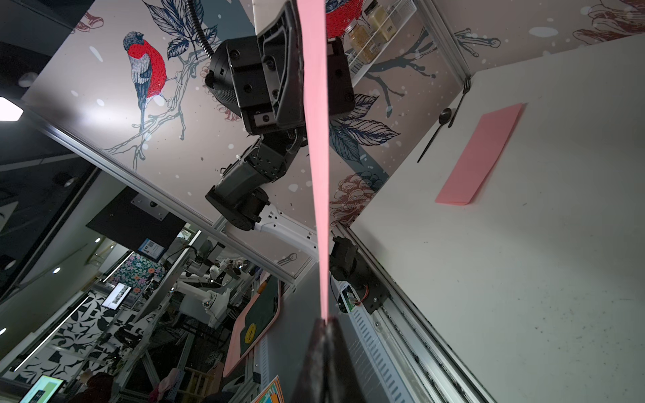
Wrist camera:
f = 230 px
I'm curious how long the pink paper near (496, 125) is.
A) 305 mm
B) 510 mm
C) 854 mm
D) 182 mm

A

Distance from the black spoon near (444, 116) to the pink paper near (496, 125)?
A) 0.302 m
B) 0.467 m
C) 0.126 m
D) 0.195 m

D

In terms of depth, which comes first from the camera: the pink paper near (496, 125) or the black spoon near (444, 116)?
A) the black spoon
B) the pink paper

B

